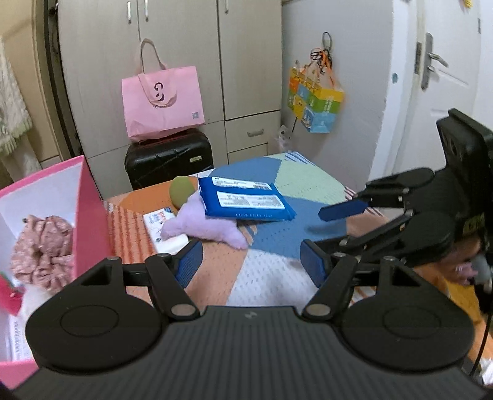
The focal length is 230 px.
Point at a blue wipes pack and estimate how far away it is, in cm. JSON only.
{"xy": [246, 200], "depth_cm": 29.9}
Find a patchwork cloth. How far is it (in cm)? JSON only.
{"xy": [271, 277], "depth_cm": 24.6}
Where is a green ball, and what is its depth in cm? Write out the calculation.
Position in the image: (182, 192)
Edges: (171, 201), (190, 177)
Size in pixels = √((190 − 171)² + (201 − 177)²) = 31 px
Actual size ≈ 4.7 cm
Depth = focal length × actual size ÷ size in pixels = 230 × 4.7 ÷ 31 = 34.9 cm
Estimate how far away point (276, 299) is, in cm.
22.2
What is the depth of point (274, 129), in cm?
129.0
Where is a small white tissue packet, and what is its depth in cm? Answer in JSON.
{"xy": [171, 245], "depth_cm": 25.9}
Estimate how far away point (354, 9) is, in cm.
57.3
